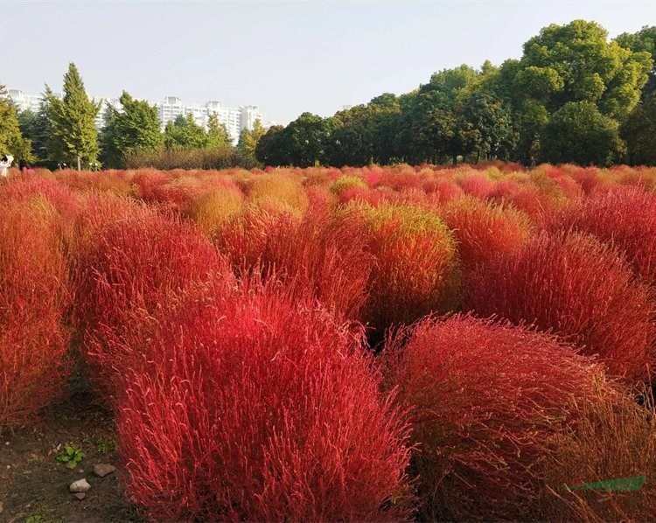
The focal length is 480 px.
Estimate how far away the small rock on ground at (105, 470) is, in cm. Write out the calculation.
Endpoints: (92, 469), (115, 470)
Real span ~ 14.8 cm
Span in the image = sqrt((115 - 92)**2 + (470 - 469)**2) = 23 px
Depth = focal length * real span / span in the image = 480 * 14.8 / 23 = 308.9 cm
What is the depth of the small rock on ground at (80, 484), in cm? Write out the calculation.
Endpoints: (69, 487), (90, 486)
Real span ~ 13.3 cm
Span in the image = sqrt((90 - 69)**2 + (487 - 486)**2) = 21 px
Depth = focal length * real span / span in the image = 480 * 13.3 / 21 = 304.0 cm
